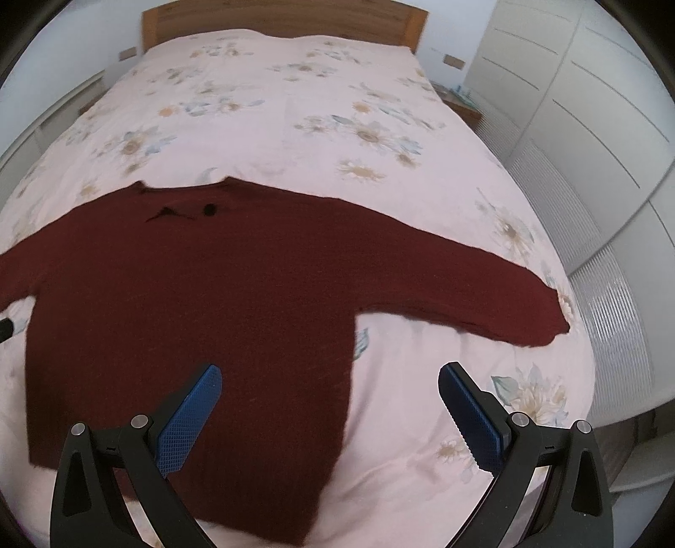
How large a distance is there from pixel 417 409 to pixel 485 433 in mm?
211

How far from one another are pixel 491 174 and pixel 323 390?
0.67m

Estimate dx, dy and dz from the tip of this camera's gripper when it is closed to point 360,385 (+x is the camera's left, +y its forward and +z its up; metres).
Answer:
(-0.026, 0.130, -0.066)

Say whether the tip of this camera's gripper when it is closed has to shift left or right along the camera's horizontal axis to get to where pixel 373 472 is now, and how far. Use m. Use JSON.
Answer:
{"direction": "right", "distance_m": 0.039}

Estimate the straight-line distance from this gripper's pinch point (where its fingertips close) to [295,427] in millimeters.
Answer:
137

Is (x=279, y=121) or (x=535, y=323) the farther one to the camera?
(x=279, y=121)

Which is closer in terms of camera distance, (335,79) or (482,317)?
(482,317)

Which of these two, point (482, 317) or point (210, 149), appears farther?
point (210, 149)

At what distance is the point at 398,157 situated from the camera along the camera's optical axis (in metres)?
0.48

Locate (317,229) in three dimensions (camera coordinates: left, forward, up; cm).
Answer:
(2.1, 32.4, 7.4)

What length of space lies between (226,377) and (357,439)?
0.14 m

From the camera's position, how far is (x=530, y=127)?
0.93 meters

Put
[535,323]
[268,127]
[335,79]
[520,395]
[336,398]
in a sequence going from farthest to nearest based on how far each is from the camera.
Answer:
[335,79]
[268,127]
[535,323]
[520,395]
[336,398]

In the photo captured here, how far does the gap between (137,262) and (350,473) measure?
34.7cm

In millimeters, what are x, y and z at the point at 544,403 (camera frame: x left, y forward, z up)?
(-325, 274, -178)

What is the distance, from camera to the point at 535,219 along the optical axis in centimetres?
50.7

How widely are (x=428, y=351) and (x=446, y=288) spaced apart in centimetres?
9.2

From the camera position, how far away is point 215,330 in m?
0.25

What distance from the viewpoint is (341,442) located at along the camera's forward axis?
0.22 m

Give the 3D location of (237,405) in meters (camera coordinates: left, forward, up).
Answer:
(0.092, 0.220, -0.112)

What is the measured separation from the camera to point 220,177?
0.37 metres

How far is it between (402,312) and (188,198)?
1.118ft

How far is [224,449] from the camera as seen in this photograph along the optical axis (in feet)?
0.64

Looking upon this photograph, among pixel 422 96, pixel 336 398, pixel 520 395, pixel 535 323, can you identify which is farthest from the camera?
pixel 422 96

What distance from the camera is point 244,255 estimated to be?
295 mm

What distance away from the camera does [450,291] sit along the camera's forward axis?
0.33 metres

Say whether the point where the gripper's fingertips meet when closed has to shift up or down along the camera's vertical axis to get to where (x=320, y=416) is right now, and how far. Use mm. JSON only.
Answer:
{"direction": "down", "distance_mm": 86}
